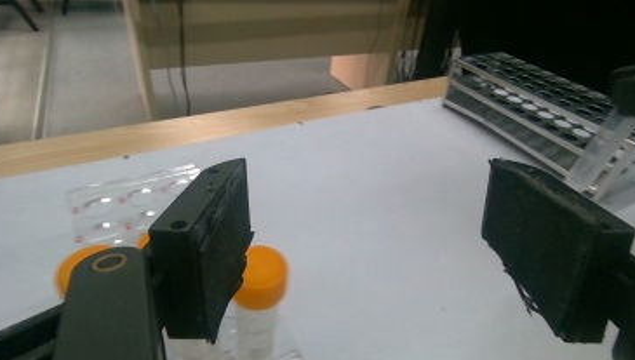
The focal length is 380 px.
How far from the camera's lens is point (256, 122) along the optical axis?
1.645 ft

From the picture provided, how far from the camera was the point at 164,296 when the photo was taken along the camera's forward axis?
71 millimetres

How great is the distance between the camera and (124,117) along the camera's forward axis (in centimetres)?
179.5

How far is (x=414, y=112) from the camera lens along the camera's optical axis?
0.527m

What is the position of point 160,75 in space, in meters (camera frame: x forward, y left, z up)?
(1.508, 0.619, 0.413)

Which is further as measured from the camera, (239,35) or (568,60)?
(239,35)

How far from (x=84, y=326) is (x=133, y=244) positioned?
0.540 ft

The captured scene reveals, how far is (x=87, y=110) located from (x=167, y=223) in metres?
2.082

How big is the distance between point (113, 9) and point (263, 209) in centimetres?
369.9

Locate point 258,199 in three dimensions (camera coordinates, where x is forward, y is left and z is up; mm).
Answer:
(348, 54, -18)

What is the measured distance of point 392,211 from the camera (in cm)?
35.0

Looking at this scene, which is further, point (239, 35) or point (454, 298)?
point (239, 35)

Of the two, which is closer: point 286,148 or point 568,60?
point 286,148

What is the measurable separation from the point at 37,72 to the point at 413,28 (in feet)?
6.688

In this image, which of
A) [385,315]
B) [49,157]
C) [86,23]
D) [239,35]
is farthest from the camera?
[86,23]

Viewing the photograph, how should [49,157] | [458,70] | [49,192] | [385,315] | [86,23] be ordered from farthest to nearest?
[86,23], [458,70], [49,157], [49,192], [385,315]

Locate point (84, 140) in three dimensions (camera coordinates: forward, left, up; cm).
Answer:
(43.6, 26.6, 4.6)

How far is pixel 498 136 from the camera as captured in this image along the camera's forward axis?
48.8 cm

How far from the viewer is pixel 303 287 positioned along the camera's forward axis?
27.3 centimetres

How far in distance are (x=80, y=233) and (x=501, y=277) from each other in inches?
11.53

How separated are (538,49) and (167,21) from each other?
124.7 cm

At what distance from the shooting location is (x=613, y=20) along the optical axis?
0.887m

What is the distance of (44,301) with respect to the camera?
0.249 m
